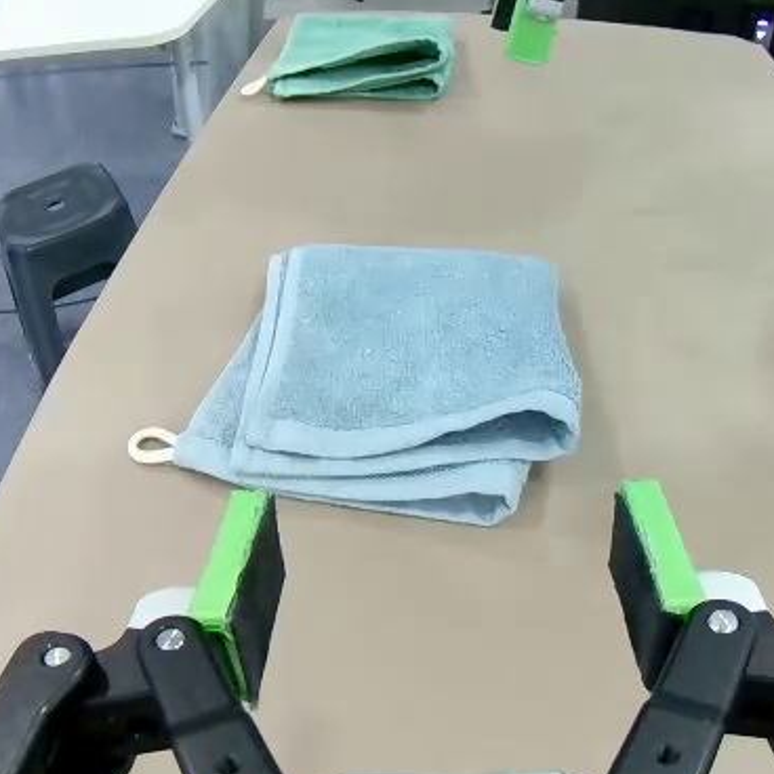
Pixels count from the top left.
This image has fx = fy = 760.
10 cm wide hole, the grey-blue towel seen at (400, 375) pass or not
1. Yes
2. No
Answer: 2
distance the green towel seen at (367, 57) and the grey-blue towel seen at (400, 375)
1. 40 cm
2. 60 cm
3. 92 cm
Answer: 1
Which is at a greater distance from the camera, the green towel seen at (367, 57) or the grey-blue towel seen at (400, 375)?
1. the green towel
2. the grey-blue towel
Answer: 1
